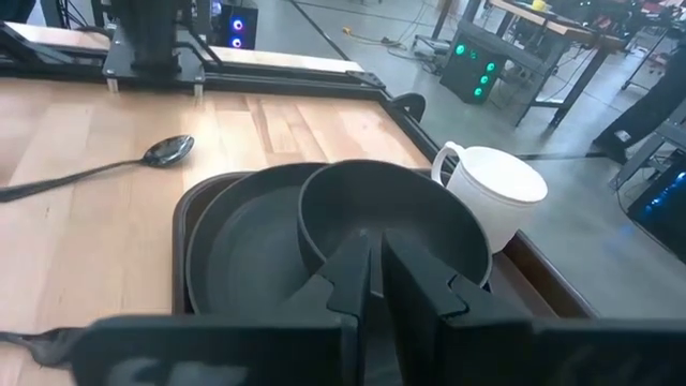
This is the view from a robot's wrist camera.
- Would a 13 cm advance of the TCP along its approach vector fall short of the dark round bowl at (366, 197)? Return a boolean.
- true
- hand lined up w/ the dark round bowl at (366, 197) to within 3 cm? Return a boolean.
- false
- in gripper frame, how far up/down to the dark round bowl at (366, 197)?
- 6.0 cm down
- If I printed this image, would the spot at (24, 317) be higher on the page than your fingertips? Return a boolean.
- false
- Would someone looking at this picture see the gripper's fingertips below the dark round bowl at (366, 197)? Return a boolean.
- true
